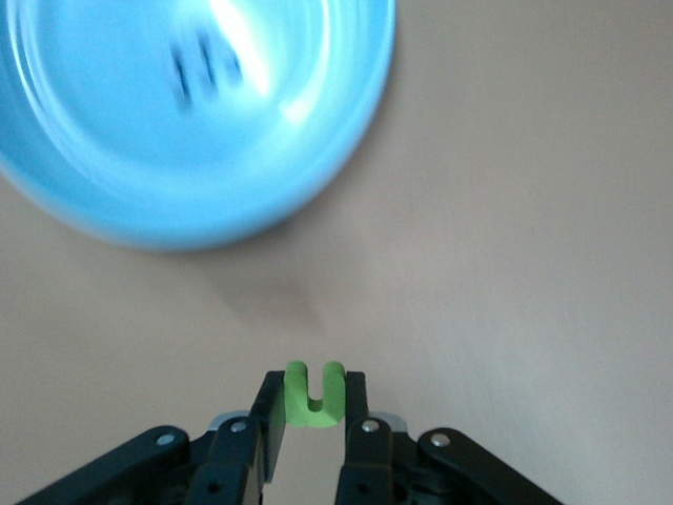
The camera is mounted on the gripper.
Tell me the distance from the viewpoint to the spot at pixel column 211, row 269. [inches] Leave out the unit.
8.2
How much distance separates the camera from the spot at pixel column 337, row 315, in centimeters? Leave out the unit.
21.1
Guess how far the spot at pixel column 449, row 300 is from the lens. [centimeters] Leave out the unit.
21.0
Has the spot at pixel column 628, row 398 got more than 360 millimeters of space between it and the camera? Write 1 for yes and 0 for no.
0
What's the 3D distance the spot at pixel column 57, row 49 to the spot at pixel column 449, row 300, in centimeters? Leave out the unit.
22.6
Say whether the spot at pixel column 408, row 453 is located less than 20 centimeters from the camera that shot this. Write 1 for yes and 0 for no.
1
